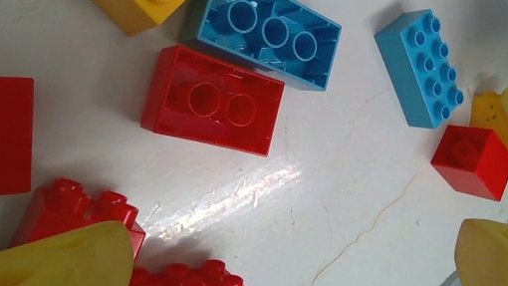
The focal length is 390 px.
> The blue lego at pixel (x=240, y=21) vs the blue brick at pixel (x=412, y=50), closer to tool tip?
Looks like the blue lego.
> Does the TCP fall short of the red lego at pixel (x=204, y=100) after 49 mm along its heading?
Yes.
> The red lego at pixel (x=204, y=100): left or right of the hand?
Hmm, left.
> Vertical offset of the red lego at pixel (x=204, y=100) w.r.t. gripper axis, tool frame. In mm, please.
Nudge it 7 mm up.
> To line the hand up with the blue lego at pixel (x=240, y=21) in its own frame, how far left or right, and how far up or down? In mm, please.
Go 20 mm left and 31 mm up.
